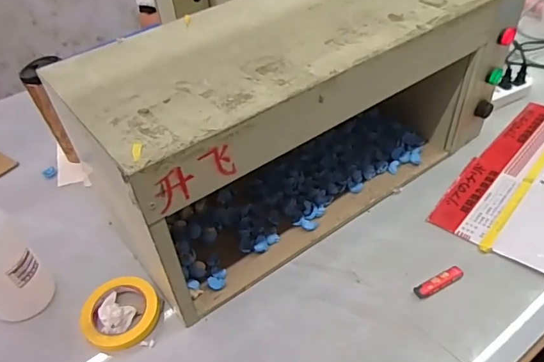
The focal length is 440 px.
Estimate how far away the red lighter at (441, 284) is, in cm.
63.5
